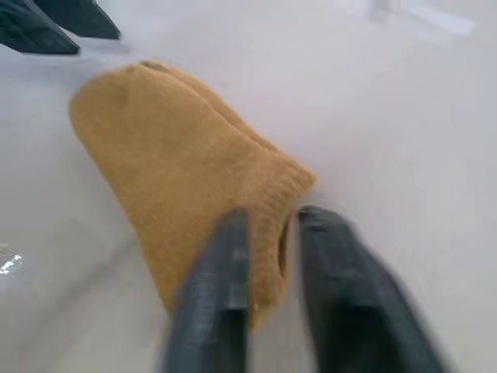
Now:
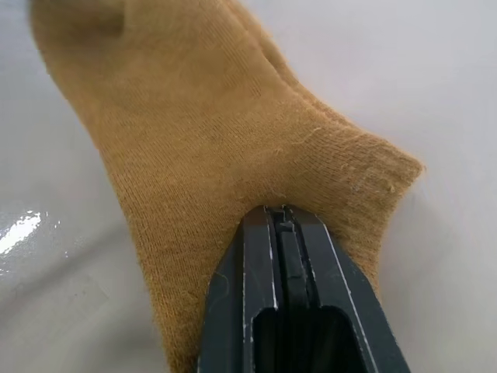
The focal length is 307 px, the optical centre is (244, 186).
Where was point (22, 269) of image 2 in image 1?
[78, 273]
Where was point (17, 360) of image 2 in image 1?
[89, 327]
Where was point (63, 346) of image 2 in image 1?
[116, 315]
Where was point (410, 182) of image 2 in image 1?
[312, 186]
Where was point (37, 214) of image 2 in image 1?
[79, 237]
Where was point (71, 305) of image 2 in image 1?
[115, 290]
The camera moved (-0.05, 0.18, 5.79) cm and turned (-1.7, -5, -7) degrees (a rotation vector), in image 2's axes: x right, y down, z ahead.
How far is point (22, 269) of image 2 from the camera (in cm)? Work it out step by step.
In image 1: (78, 273)
Lens distortion: small
With the camera's turn undone = (78, 273) rotated by (1.7, 5, 7) degrees = (104, 242)
Disparity in x = 104 - 22 = 82 px
Pixels from centre = 104 - 244 = -140 px
Depth = (focal length * move right - pixels from centre * move ahead) / disparity = (307 * (-0.05) - (-140) * 5.79) / 82 = (-15.35 - (-810.6)) / 82 = 795.25 / 82 = 9.7 cm
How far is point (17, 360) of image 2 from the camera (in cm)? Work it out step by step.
In image 1: (89, 327)
Lens distortion: small
With the camera's turn undone = (89, 327) rotated by (1.7, 5, 7) degrees = (108, 293)
Disparity in x = 108 - 17 = 91 px
Pixels from centre = 108 - 244 = -136 px
Depth = (focal length * move right - pixels from centre * move ahead) / disparity = (307 * (-0.05) - (-136) * 5.79) / 91 = (-15.35 - (-787.44)) / 91 = 772.09 / 91 = 8.5 cm
